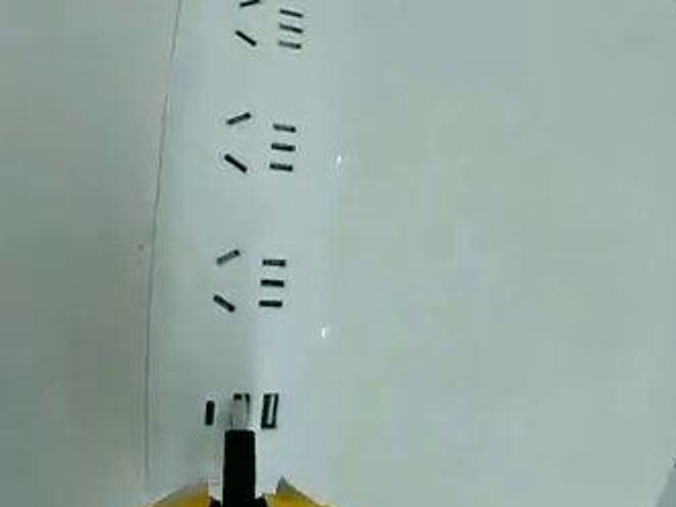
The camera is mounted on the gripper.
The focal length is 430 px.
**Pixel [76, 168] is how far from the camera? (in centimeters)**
Roughly 10.2 centimeters.

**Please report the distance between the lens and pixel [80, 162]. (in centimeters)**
The depth is 10.2 centimeters.

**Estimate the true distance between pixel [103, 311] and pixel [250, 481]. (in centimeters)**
Close to 6.3 centimeters.

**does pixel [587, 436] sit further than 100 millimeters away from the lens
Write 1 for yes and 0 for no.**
1

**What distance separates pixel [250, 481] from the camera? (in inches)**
Pixel [250, 481] sits about 4.0 inches away.

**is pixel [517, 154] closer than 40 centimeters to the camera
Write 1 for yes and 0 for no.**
1

